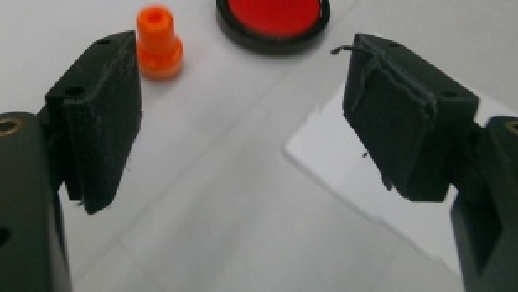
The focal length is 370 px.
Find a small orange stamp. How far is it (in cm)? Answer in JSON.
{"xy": [160, 42], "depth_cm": 18.0}
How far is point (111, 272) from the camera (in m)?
0.144
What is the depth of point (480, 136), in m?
0.078
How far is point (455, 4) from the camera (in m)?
0.245
